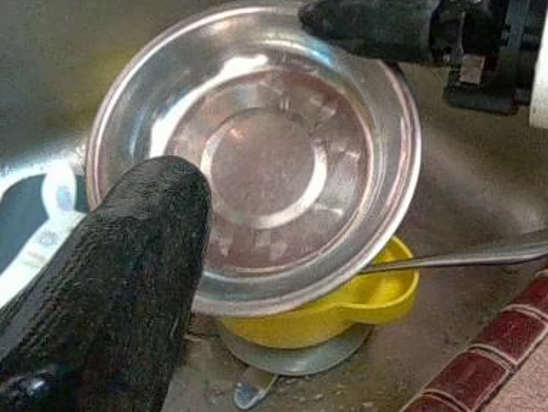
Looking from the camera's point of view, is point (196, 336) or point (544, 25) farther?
point (196, 336)

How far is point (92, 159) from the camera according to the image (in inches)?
9.85

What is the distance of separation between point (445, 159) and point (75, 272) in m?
0.375

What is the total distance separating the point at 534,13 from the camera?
19.7 cm

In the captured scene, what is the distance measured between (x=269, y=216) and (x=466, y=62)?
4.34 inches

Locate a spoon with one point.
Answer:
(455, 255)

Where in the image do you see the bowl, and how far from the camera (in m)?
(255,153), 0.276 m

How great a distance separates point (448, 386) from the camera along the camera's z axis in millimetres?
155

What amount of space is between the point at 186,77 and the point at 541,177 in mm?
240

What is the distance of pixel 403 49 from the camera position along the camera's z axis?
0.739ft

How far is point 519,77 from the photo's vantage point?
205 millimetres

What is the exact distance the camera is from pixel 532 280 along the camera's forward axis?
182 millimetres

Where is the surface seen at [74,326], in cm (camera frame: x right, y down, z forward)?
(-2.1, 1.2, 6.5)

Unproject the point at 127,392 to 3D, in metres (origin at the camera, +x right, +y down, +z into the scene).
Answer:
(-0.017, 0.022, 0.073)

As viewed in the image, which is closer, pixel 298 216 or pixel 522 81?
pixel 522 81

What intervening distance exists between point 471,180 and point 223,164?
0.203 m

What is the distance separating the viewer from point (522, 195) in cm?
37.8

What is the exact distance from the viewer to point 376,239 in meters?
0.226

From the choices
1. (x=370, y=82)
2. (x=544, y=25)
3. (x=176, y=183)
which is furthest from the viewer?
(x=370, y=82)
